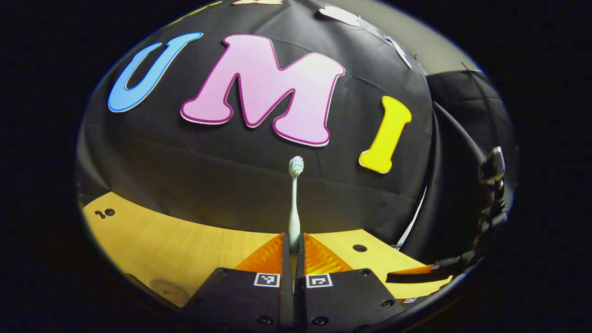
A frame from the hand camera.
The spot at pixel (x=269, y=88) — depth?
roughly 287 mm
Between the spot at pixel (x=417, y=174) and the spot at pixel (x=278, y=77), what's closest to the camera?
the spot at pixel (x=278, y=77)
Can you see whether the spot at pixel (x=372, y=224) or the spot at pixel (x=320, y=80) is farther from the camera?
the spot at pixel (x=372, y=224)
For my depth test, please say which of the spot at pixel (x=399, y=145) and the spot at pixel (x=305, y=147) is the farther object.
the spot at pixel (x=399, y=145)
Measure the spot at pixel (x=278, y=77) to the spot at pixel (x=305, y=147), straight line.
roughly 209 mm
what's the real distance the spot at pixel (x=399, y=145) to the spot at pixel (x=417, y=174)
roughly 241 mm
